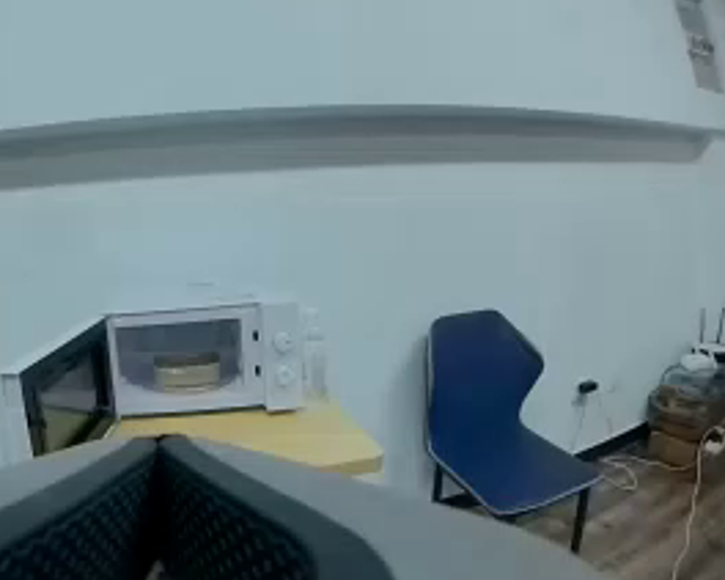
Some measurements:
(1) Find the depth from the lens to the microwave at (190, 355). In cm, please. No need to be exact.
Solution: 92cm
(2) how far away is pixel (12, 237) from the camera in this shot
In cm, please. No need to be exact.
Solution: 96cm
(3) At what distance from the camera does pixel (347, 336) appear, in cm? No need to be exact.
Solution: 144cm
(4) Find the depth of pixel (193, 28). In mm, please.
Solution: 990mm
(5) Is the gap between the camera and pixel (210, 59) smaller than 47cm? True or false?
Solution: false
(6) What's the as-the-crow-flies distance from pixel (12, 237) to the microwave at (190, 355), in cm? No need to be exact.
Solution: 74cm
